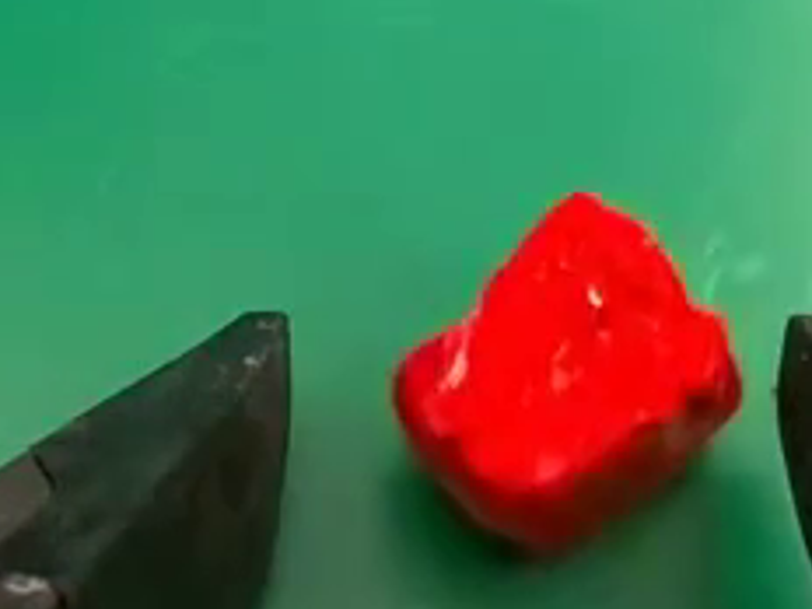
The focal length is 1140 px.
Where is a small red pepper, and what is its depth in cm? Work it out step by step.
Position in the image: (572, 372)
Edges: (453, 502), (680, 274)
Size in the image = √((680 - 453)² + (502 - 274)²) = 322 px
Real size ≈ 3.0 cm
Distance from the camera = focal length · real size / size in the image = 1140 · 3.0 / 322 = 10.6 cm
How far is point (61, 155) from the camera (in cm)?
13.5
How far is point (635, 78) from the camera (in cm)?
15.4
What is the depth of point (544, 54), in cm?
15.6
